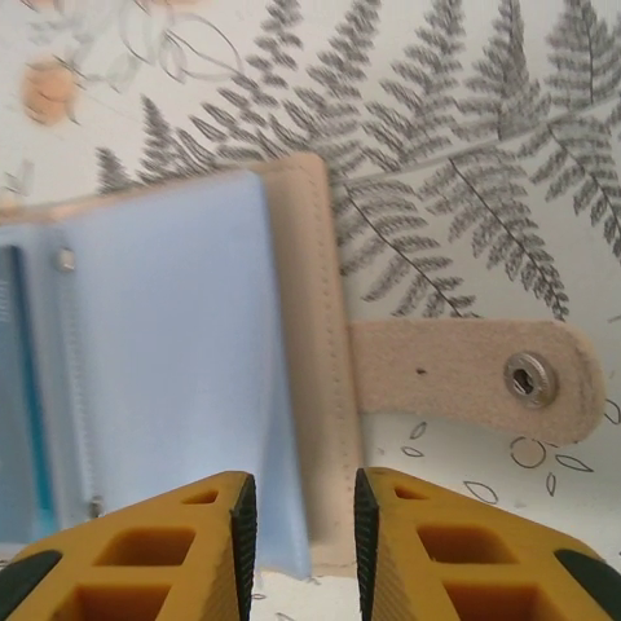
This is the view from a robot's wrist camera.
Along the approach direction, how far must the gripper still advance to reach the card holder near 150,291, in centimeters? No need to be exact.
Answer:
approximately 5 centimeters
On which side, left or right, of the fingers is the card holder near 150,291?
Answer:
left
